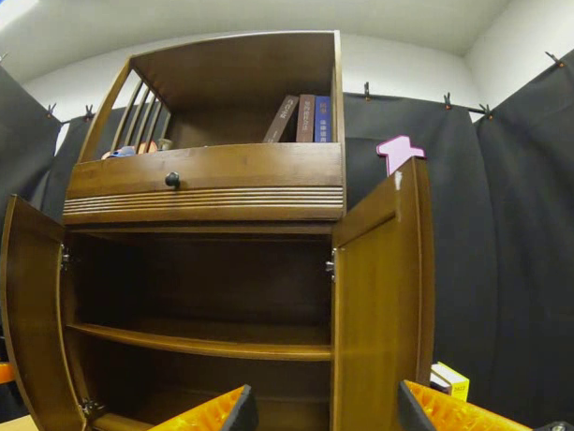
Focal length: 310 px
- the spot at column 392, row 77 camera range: 203.6 cm
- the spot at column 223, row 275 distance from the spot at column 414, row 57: 256.1 cm
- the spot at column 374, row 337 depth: 23.7 cm
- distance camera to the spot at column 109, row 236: 59.1 cm
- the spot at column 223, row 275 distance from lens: 83.6 cm
